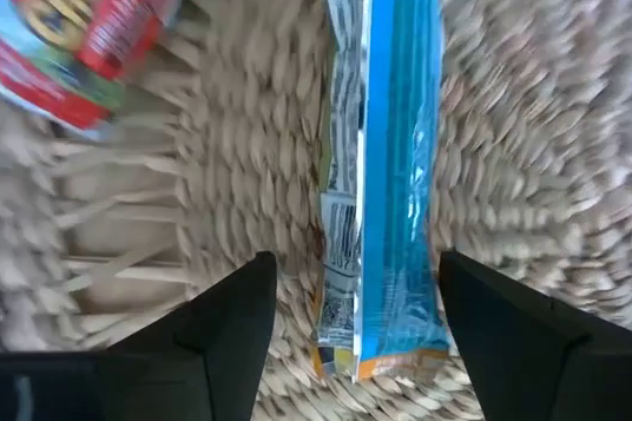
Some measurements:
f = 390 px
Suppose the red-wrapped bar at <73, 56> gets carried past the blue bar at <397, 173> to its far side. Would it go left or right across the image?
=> Right.
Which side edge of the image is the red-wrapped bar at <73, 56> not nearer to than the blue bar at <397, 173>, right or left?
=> Right.
